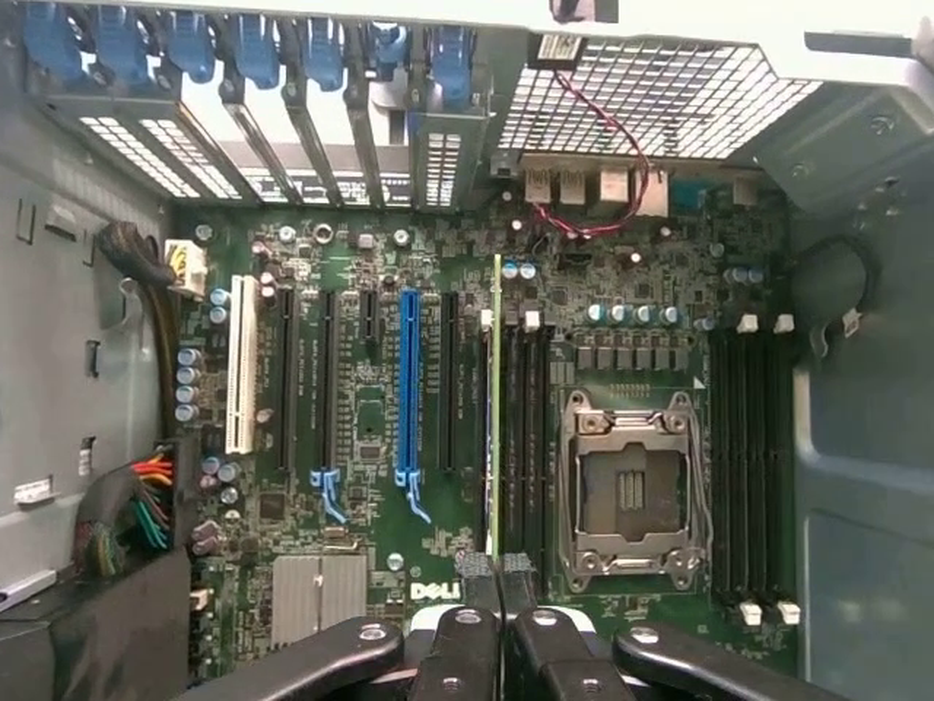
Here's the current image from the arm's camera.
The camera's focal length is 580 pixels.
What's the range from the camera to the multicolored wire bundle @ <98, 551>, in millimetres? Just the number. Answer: 211
